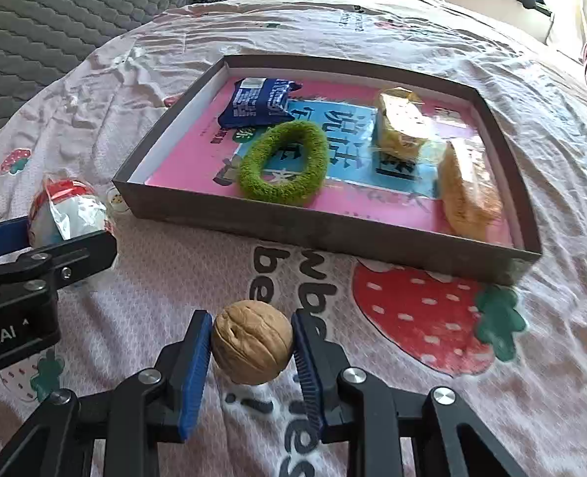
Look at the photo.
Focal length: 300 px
camera to the spot at pixel (199, 462) distance pls It's about 107 millimeters away.
What is the distance between the camera and the spot at pixel (109, 167)? 243 millimeters, roughly.
Check whether the distance from the camera to the spot at pixel (260, 151) is below 400 millimeters. Yes.
camera to the spot at pixel (180, 124) distance pls Roughly 258 millimeters from the viewpoint.
Camera distance of the spot at pixel (25, 305)? It's roughly 56 millimeters from the lens.
Range to the spot at pixel (25, 52)? Around 358 millimeters.
